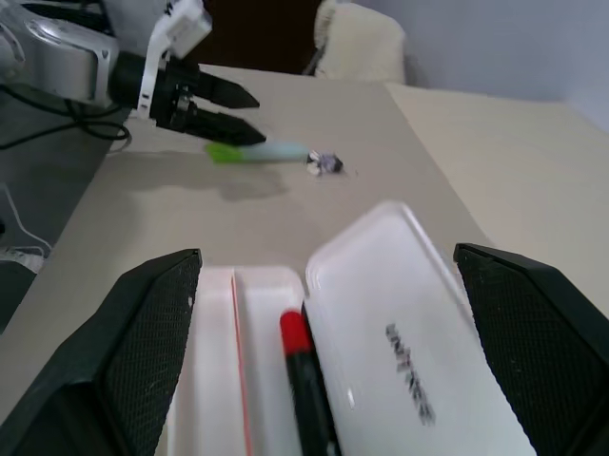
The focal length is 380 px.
Measuring horizontal pixel position from the image's left edge, is the lid seen at column 411, row 384 farther from that edge than the red marker seen at column 316, row 432? Answer: yes
Pushed sideways the short way to the frame's border, which border does the lid seen at column 411, row 384 hit, right or left? Answer: right
